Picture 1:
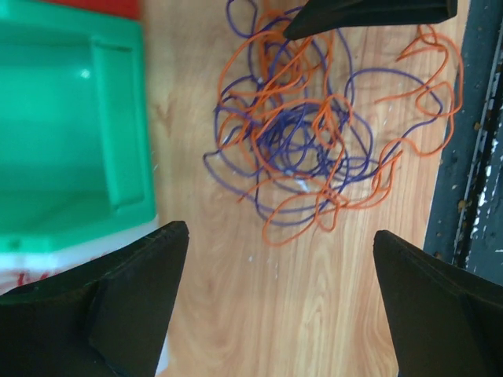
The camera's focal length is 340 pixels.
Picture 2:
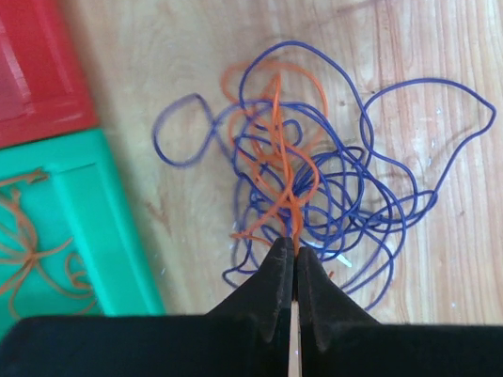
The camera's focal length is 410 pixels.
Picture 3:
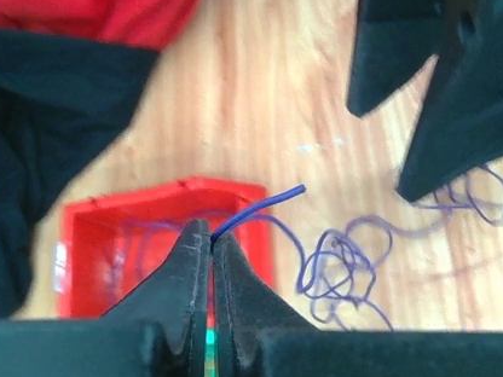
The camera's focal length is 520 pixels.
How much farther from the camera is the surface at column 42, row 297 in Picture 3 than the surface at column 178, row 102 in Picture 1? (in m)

0.303

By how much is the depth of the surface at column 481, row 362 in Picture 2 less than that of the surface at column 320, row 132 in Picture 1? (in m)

0.209

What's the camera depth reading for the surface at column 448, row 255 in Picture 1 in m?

0.270

